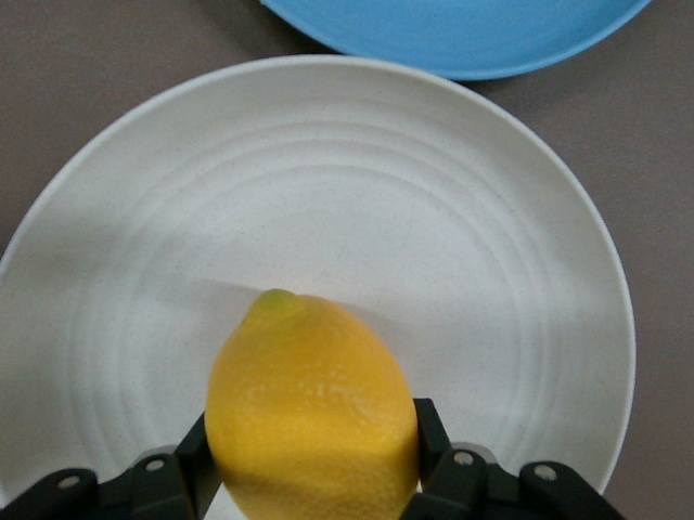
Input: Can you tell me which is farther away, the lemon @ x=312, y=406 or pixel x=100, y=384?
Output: Pixel x=100, y=384
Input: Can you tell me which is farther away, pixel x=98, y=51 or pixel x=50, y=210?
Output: Pixel x=98, y=51
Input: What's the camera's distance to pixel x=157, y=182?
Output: ~0.14 metres
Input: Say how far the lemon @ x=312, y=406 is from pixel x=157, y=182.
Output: ~0.09 metres
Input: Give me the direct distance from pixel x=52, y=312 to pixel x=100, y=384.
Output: ~0.03 metres
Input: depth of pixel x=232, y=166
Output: ~0.15 metres
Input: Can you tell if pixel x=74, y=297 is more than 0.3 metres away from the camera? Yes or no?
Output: No
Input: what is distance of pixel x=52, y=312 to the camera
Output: ~0.14 metres
